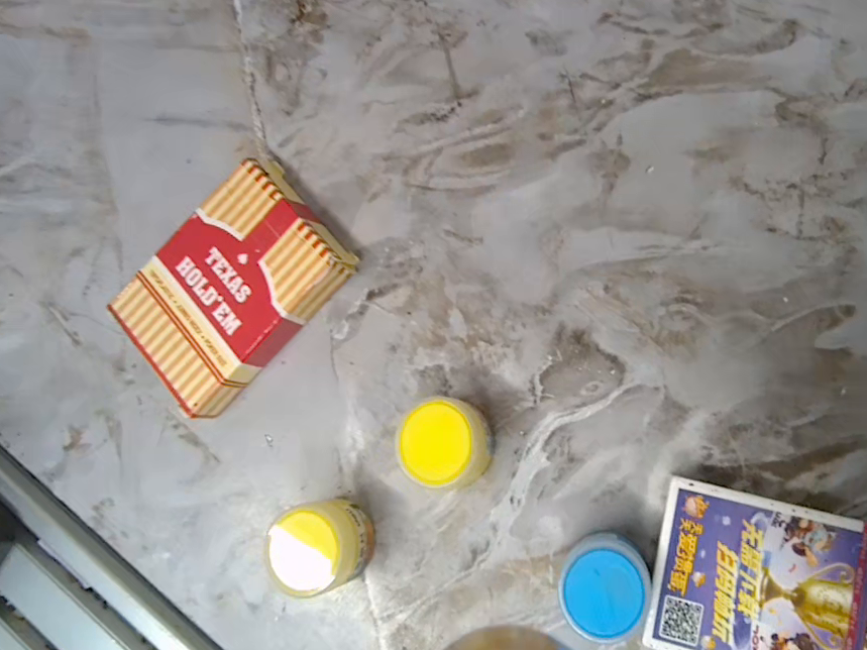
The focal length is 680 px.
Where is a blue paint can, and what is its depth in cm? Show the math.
Position in the image: (608, 577)
Endpoints: (559, 587), (650, 587)
Size in the image = 650 − 559 = 91 px
True size ≈ 3.2 cm
Depth = focal length × true size ÷ size in the image = 680 × 3.2 ÷ 91 = 23.9 cm
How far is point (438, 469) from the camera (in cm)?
25.7
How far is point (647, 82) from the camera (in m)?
0.298
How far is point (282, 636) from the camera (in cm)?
29.3
